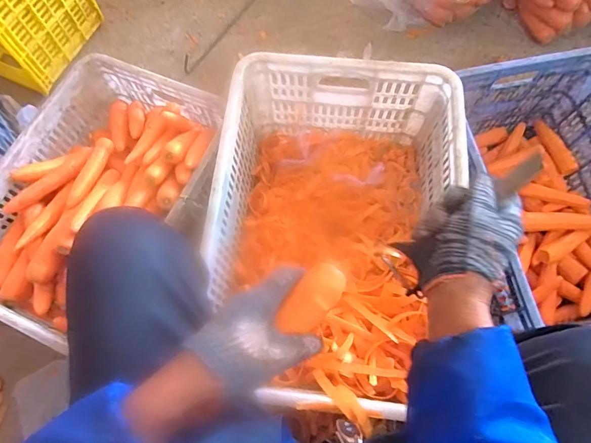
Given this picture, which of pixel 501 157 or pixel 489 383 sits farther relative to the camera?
pixel 501 157

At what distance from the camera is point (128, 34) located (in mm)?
1270

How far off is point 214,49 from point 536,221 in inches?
39.73

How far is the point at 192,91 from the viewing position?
0.828 m

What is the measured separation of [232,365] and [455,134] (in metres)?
0.575

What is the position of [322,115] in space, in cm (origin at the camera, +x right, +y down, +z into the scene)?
(6.2, -24.9, 94.4)

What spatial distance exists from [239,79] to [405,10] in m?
0.718

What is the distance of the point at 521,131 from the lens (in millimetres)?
1008

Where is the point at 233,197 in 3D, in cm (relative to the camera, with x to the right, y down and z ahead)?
(-12.0, -4.6, 77.7)

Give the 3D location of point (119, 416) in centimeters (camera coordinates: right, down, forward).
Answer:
(-13.9, 15.4, 31.6)

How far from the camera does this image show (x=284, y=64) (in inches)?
31.78

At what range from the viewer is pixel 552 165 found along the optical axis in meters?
0.959

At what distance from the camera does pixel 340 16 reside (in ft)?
4.157

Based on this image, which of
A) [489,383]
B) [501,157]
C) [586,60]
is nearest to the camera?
[489,383]

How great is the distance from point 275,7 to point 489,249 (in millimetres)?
1210

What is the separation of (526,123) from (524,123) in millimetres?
38

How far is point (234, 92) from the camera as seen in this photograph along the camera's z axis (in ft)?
2.479

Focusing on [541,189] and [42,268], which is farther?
[541,189]

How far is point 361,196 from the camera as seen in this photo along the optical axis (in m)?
0.925

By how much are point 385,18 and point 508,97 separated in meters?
0.515

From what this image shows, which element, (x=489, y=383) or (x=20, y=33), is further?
(x=20, y=33)

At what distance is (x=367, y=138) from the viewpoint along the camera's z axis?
0.989m

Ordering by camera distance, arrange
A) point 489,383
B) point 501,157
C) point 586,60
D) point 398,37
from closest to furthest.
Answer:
point 489,383 < point 586,60 < point 501,157 < point 398,37
